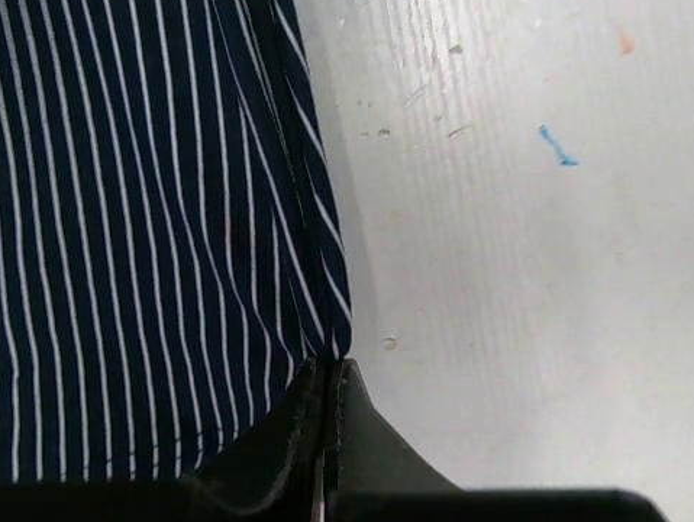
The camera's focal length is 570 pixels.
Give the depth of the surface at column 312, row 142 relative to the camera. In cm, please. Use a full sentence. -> Looking through the camera, the surface at column 312, row 142 is about 16.8 cm away.
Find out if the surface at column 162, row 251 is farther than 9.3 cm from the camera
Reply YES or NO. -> YES.
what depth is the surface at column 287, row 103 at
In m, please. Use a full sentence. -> Measured from the camera, the surface at column 287, row 103 is 0.165 m away.
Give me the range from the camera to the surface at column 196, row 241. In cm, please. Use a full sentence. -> Along the camera's viewing axis, the surface at column 196, row 241 is 16.9 cm out.
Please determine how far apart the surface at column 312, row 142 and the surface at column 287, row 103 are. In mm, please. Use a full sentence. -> The surface at column 312, row 142 and the surface at column 287, row 103 are 13 mm apart.
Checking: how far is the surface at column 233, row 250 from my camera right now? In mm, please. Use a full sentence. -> The surface at column 233, row 250 lies at roughly 169 mm from the camera.
